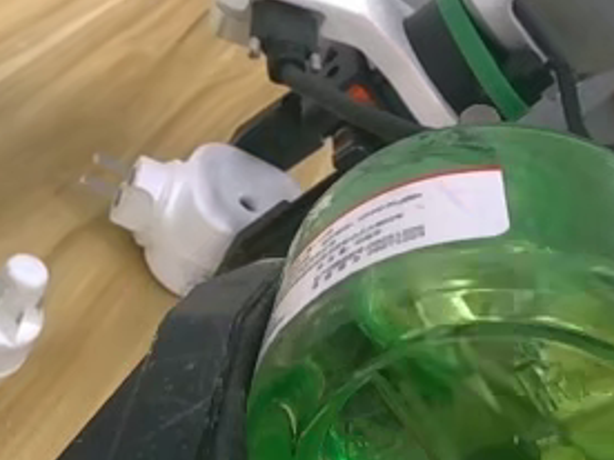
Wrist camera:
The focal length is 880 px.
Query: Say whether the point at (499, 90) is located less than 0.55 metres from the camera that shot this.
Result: yep
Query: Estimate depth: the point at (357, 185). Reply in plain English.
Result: Measured from the camera, the point at (357, 185) is 0.084 metres away.
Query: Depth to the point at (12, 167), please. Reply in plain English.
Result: From where the picture was taken, the point at (12, 167) is about 0.351 metres away.
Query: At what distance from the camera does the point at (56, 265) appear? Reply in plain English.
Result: The range from the camera to the point at (56, 265) is 0.330 metres.
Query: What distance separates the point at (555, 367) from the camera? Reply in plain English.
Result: The point at (555, 367) appears at a camera distance of 0.066 metres.
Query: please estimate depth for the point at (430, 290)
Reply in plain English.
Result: The distance between the lens and the point at (430, 290) is 0.067 metres.
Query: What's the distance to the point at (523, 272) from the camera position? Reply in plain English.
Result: In this image, the depth of the point at (523, 272) is roughly 0.066 metres.
